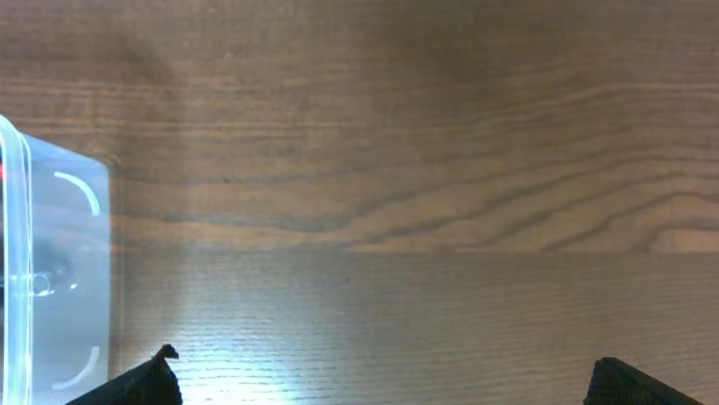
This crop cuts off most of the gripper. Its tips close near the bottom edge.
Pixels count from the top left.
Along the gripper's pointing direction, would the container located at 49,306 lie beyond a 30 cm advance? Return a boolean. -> false
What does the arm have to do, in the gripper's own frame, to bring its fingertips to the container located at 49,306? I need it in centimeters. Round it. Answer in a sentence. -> Move the gripper 22 cm to the left, 9 cm down and 17 cm forward.
